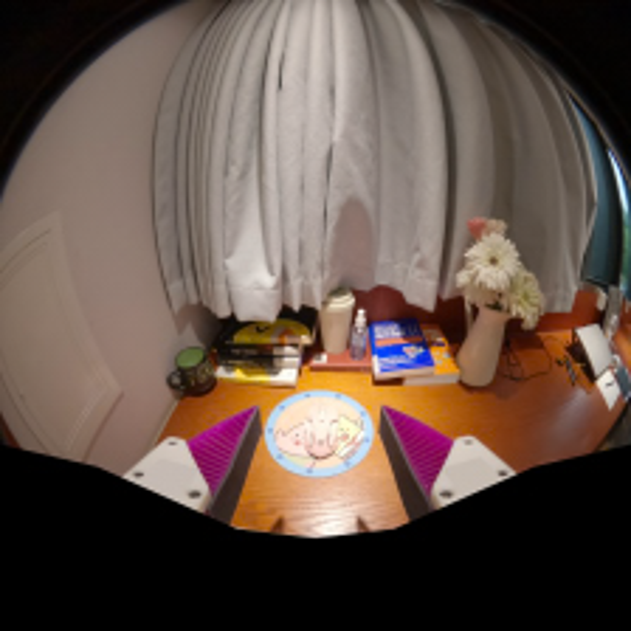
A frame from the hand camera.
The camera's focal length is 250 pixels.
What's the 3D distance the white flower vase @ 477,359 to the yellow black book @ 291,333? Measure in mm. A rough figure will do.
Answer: Around 461 millimeters
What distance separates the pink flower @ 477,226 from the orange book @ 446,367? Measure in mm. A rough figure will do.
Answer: Around 337 millimeters
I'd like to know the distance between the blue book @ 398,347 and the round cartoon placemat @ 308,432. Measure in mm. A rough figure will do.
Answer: Around 303 millimeters
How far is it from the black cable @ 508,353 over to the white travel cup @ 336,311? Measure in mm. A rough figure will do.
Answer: Around 575 millimeters
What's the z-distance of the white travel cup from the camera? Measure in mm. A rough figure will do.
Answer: Around 554 millimeters
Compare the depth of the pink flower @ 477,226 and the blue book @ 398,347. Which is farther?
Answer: The blue book
